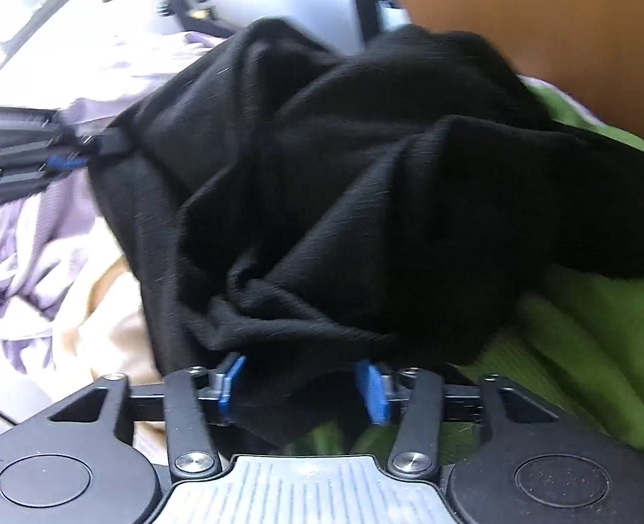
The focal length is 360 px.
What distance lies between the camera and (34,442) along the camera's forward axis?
0.156 ft

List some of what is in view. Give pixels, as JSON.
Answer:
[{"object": "bright green fleece garment", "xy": [619, 347]}, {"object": "crumpled black knit garment", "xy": [371, 198]}]

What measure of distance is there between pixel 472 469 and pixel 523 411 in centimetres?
3.1

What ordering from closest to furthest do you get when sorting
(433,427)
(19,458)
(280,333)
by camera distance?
(19,458) < (433,427) < (280,333)

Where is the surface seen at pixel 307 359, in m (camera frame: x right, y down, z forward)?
(-0.004, 0.030, 0.111)

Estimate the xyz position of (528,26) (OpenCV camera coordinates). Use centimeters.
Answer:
(18.4, -20.5, 23.6)

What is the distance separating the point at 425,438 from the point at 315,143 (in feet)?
0.34

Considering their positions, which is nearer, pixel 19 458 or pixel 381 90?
pixel 19 458

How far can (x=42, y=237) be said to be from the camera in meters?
0.28

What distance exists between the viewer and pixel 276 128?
12.9 centimetres

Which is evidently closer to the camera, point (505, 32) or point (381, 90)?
point (381, 90)

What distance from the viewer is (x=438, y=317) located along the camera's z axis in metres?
0.14

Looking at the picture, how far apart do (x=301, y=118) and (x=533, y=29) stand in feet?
0.88

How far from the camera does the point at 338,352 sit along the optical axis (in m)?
0.11

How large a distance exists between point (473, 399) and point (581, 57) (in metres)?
0.32

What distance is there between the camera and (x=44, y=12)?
737mm

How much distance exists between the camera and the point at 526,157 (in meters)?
0.13

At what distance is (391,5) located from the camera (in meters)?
0.57
